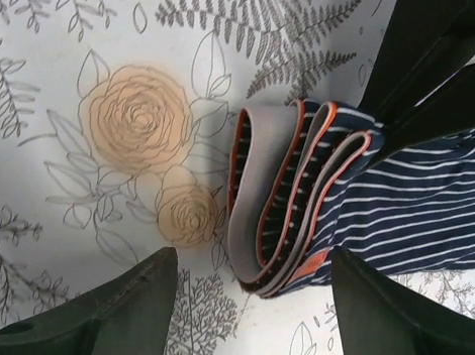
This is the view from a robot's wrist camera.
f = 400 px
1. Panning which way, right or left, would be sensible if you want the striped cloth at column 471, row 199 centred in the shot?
right
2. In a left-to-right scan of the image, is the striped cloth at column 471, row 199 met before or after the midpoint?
after
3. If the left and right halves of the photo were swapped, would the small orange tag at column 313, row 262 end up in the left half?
yes
